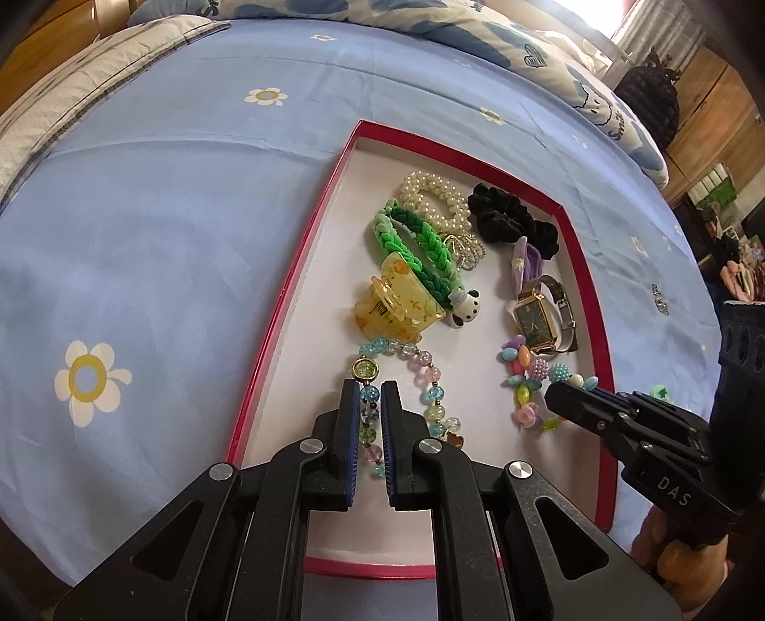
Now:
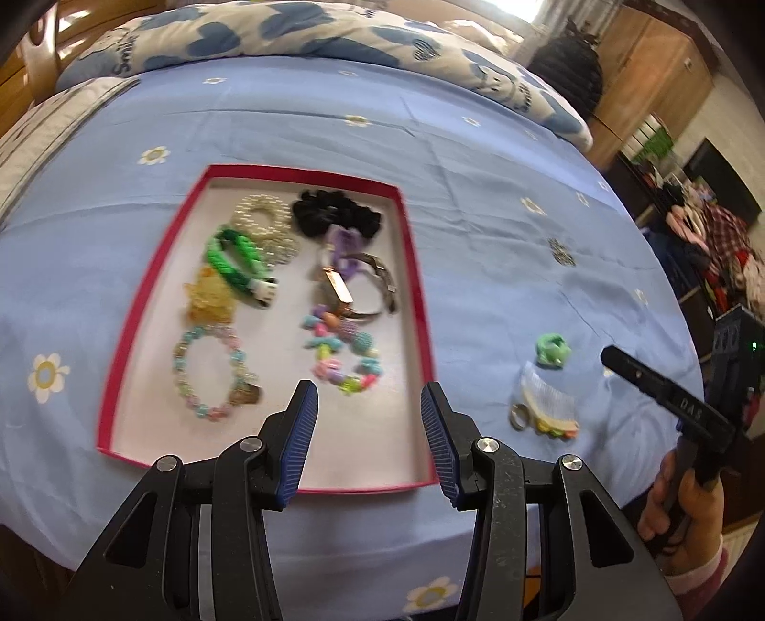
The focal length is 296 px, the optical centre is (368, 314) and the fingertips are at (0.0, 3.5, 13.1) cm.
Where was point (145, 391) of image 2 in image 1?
[282, 432]
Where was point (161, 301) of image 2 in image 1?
[303, 292]
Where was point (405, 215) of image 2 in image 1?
[576, 240]
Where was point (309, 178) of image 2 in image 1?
[475, 169]
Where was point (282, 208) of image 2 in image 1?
[457, 197]
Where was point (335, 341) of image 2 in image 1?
[533, 382]
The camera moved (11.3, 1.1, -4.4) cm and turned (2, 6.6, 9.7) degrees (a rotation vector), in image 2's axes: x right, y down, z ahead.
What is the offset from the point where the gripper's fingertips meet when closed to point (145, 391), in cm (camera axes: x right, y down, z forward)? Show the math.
In image 1: (282, 432)
Lens distortion: too large to triangulate
Depth by eye: about 15.5 cm
Right of the camera: about -15.3 cm
Down from the camera: about 5.3 cm
From the fingertips = (right, down, depth) - fingertips = (-15.3, 5.3, 15.5) - (0.0, 3.5, 13.1) = (-15.3, 1.8, 2.4) cm
Between the fingers? no
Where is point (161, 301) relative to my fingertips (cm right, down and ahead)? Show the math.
In image 1: (303, 292)
Lens distortion: too large to triangulate
Depth by eye: about 19.3 cm
Right of the camera: about -16.5 cm
Down from the camera: about -1.1 cm
From the fingertips = (right, down, depth) - fingertips = (-16.5, -1.1, 19.3) - (0.0, 3.5, 13.1) = (-16.5, -4.6, 6.2) cm
Between the fingers? no
